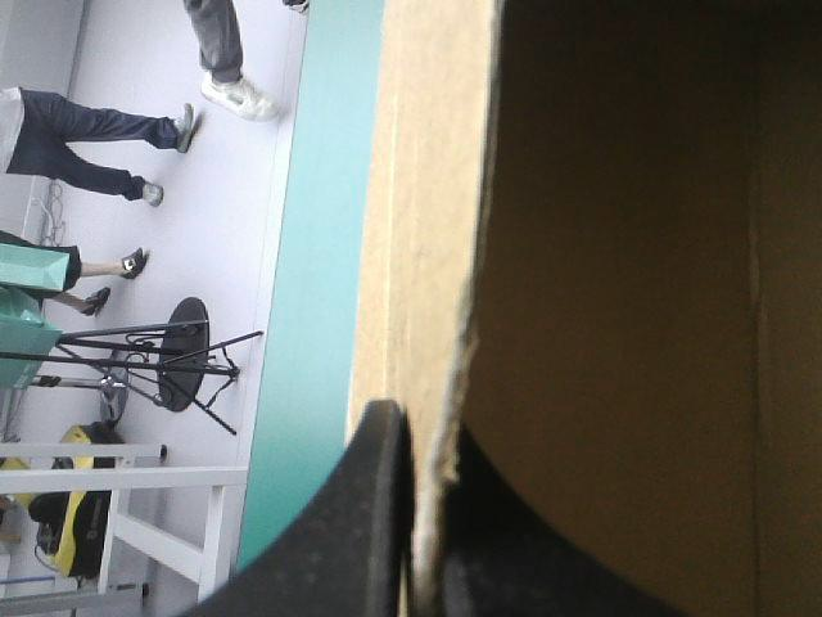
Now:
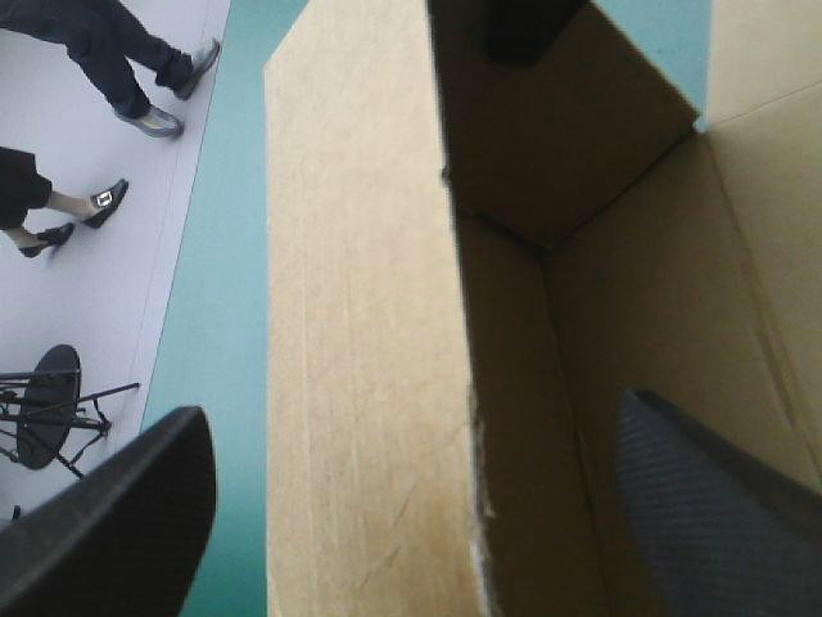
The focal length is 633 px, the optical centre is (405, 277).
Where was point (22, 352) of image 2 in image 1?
[155, 306]
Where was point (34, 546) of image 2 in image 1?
on the gripper
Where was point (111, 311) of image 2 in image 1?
[230, 264]
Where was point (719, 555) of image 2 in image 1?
on the gripper
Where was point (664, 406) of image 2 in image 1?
on the gripper
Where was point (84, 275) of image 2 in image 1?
[203, 231]
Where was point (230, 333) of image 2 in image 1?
[338, 281]
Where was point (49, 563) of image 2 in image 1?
on the gripper
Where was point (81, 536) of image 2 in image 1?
on the gripper
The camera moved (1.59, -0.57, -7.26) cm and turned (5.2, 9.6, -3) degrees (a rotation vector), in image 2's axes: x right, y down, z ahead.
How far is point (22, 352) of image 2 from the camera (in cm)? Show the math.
In image 1: (155, 306)
Lens distortion: small
With the camera's turn undone = (155, 306) rotated by (-5.2, -9.6, 3) degrees = (17, 352)
Shift in x = 17 − 22 = -5 px, too small to triangulate
Depth by eye ≈ 304.7 cm
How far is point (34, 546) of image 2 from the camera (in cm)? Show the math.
In image 1: it moves with the camera, so can't triangulate
Depth by eye ≈ 7.3 cm
